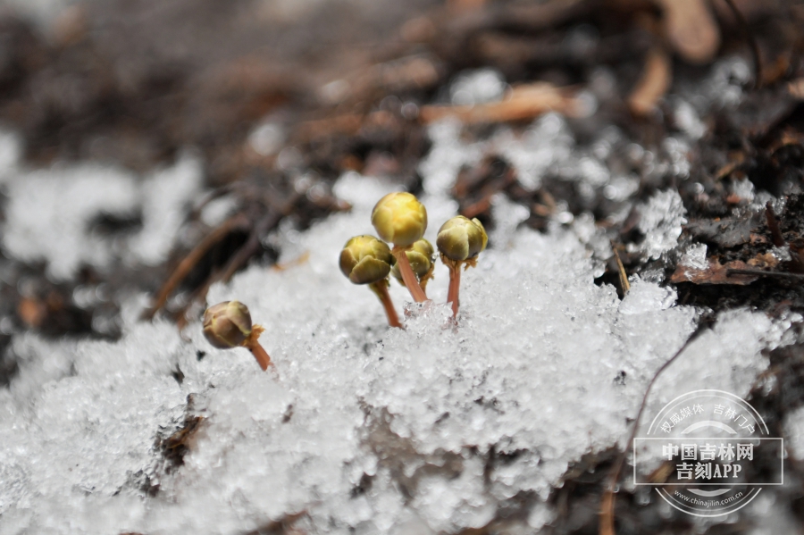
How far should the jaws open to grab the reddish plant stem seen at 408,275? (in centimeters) It measures about 0.3 centimeters.
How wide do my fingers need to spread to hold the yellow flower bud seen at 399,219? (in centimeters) About 1.2 centimeters.
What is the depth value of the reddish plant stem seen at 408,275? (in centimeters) About 15.7 centimeters.
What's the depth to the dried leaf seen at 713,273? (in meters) 0.163 meters.
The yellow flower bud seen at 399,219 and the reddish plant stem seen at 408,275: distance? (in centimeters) Roughly 1.8 centimeters.
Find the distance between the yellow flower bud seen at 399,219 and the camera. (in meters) Around 0.144 meters.
